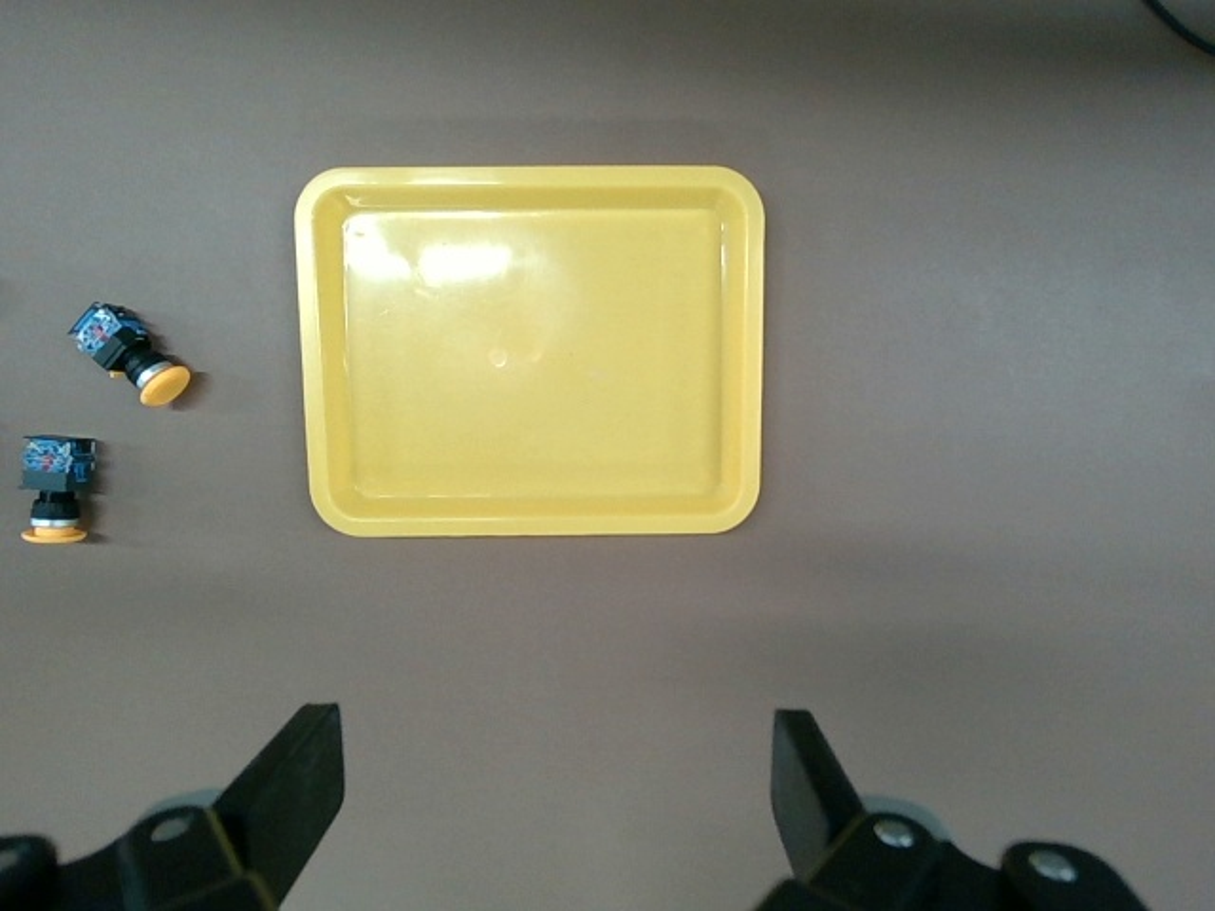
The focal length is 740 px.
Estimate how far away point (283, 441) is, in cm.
56.5
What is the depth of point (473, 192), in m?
0.531
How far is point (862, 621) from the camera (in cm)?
58.9
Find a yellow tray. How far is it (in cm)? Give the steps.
Pixel: (534, 340)
Edge pixels: (302, 352), (760, 352)
Size in pixels = 760 − 302 = 458 px
True size ≈ 33.3 cm
Depth = focal length × true size / size in pixels = 740 × 33.3 / 458 = 53.8 cm
